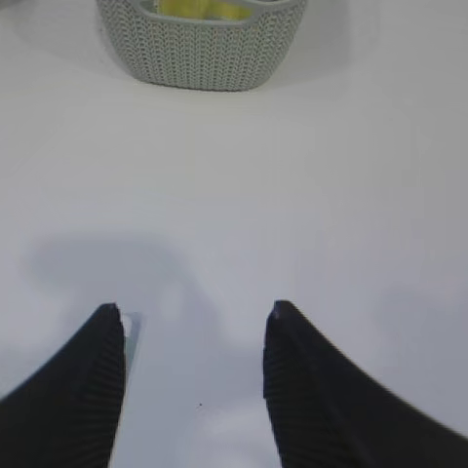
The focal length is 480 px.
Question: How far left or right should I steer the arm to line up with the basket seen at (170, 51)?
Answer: left 1.0 cm

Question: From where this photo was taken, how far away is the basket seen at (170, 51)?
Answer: 33.6 cm

